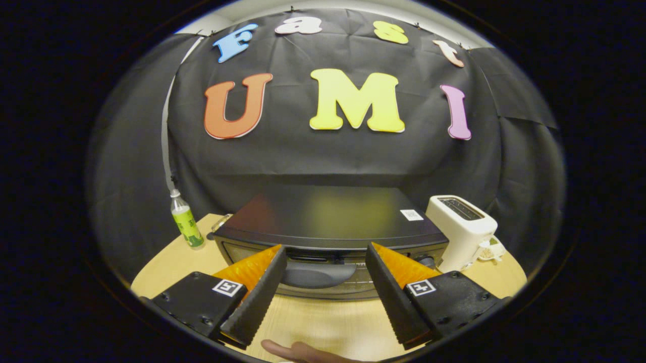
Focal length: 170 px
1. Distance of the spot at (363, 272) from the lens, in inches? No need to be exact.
7
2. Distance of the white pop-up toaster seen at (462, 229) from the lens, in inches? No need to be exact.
9
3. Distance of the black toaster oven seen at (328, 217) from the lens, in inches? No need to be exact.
10
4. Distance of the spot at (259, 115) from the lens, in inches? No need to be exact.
21
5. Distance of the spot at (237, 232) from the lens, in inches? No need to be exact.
8
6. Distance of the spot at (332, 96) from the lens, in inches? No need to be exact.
20
